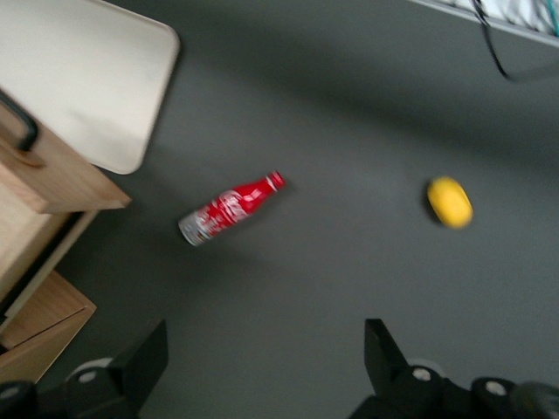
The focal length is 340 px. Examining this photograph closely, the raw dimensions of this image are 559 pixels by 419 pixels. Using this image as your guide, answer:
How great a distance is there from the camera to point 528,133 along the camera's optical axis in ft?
1.835

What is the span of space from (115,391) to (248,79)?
1.826ft

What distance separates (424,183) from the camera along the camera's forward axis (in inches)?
22.75

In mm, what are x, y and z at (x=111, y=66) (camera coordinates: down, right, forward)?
(-253, -303, 587)

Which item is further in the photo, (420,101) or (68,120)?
(68,120)

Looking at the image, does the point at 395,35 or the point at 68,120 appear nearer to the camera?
the point at 395,35

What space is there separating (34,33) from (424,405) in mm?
781

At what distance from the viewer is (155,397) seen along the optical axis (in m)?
0.651

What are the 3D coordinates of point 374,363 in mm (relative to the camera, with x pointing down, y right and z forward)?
(56, 33, 121)

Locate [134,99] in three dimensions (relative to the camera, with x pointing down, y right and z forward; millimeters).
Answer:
(-196, -264, 591)

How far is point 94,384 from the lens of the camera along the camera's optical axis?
9.4 centimetres

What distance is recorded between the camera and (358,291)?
0.605 m

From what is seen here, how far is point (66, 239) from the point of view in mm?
383

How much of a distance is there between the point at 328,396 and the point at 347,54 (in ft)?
2.027

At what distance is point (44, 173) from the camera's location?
0.320 meters

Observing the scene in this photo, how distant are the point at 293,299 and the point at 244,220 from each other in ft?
0.558

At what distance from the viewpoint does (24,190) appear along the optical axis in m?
0.283

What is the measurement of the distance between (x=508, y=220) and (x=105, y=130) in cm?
72.7

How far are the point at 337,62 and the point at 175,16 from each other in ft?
0.950

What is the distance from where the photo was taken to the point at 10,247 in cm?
34.3
